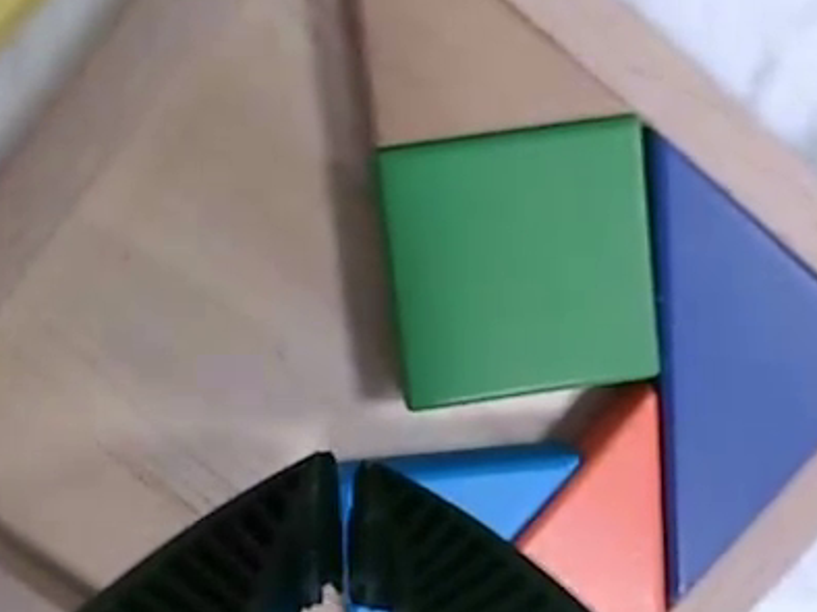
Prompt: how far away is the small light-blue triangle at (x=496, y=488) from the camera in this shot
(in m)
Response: 0.129m

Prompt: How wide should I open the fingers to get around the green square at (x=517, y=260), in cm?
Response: 3.5cm

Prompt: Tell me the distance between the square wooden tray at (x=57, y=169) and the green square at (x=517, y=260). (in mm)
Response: 62mm

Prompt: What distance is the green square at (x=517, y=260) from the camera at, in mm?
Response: 123mm

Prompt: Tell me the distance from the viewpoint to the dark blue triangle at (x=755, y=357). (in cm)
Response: 12.7cm

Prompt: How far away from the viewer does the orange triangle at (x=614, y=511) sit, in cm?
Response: 13.0cm

